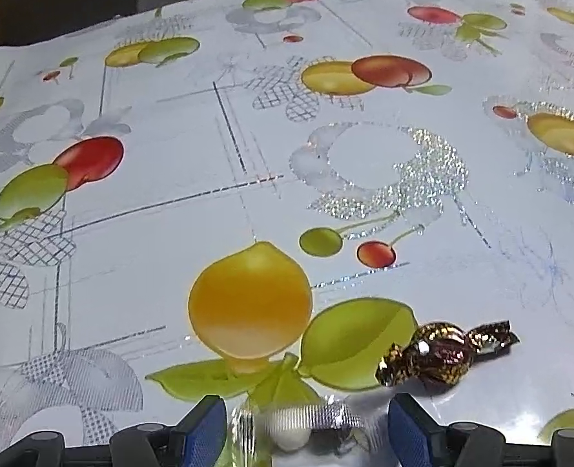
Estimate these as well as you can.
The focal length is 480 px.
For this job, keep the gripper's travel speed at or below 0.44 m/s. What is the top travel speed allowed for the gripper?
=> 0.44 m/s
What depth does the camera see the fruit-print tablecloth located at (183, 183) at, in inches?
=> 10.5
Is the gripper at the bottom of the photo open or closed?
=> The gripper is open, with its two fingertips set apart.
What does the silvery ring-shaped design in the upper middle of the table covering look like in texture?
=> It looks glittery, with sparkling silver specks on much of the ring.
please estimate depth for the spot at (427, 50)
Give it in inches.
=> 15.2
distance from camera to the spot at (281, 327), in inches?
=> 7.7
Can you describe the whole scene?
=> A gripper reaches over a table covered with a shiny, pale cloth printed with colourful fruit. A shiny dark wrapped sweet with twisted ends lies on the right, and a clear wrapper with something pale inside is at the bottom between the gripper's fingers.
depth from camera for the brown-and-gold wrapped chocolate located at (441, 357)
Give it in inches.
=> 6.3
